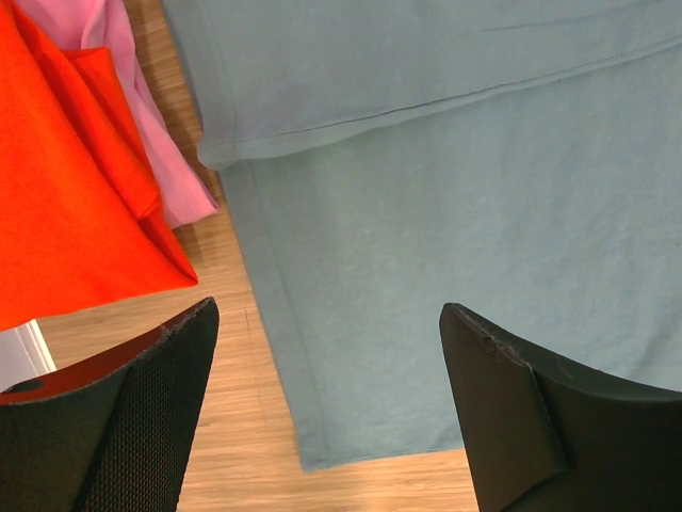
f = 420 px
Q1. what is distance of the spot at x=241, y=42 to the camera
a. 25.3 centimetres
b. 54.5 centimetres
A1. a. 25.3 centimetres

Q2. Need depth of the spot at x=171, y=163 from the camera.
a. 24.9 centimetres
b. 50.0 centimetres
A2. a. 24.9 centimetres

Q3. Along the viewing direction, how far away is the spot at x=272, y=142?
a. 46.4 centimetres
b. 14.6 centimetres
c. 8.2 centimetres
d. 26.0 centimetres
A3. d. 26.0 centimetres

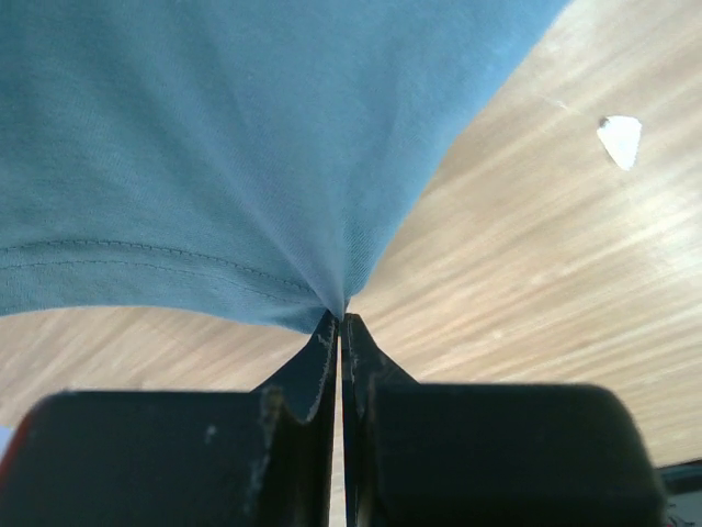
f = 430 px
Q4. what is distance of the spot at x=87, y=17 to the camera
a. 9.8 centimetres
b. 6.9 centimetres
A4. a. 9.8 centimetres

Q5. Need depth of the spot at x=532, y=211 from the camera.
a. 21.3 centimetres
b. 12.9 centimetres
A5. b. 12.9 centimetres

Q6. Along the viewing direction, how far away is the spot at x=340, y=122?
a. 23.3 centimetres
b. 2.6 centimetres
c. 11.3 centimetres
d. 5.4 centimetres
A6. c. 11.3 centimetres

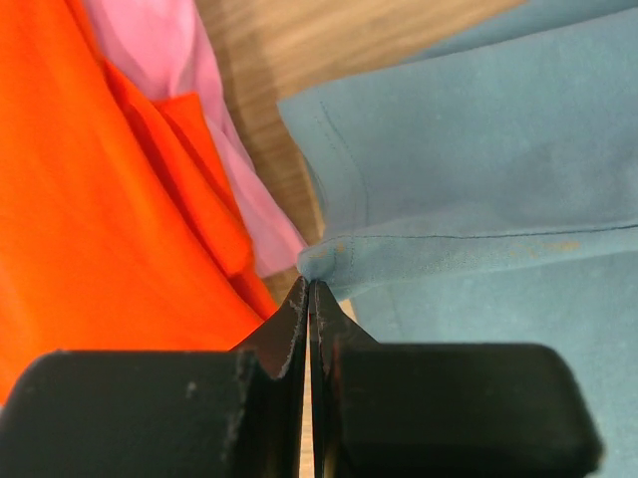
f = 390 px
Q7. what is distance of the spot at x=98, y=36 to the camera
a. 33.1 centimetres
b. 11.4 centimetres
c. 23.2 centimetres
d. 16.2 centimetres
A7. d. 16.2 centimetres

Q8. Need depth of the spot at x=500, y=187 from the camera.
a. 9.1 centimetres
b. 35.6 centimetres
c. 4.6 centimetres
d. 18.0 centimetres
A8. d. 18.0 centimetres

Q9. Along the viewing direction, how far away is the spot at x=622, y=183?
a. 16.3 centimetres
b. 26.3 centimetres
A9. a. 16.3 centimetres

